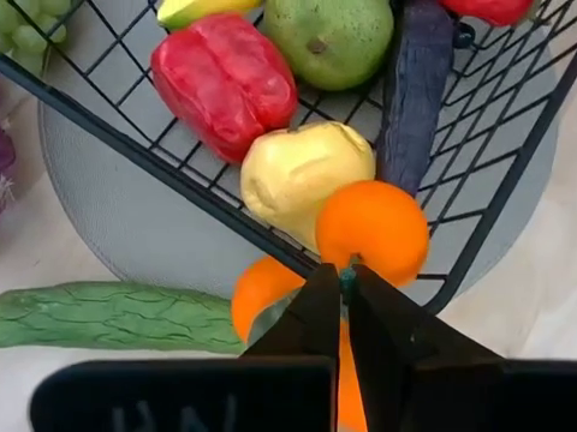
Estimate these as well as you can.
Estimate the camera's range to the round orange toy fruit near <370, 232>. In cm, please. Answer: 12.8 cm.
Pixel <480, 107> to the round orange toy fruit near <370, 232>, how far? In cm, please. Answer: 18.6 cm.
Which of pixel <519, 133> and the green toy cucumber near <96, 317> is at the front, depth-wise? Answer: The green toy cucumber near <96, 317>.
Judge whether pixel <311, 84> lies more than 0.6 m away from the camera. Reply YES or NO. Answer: NO.
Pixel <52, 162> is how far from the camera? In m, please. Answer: 0.257 m.
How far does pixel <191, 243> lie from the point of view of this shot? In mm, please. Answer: 249 mm.
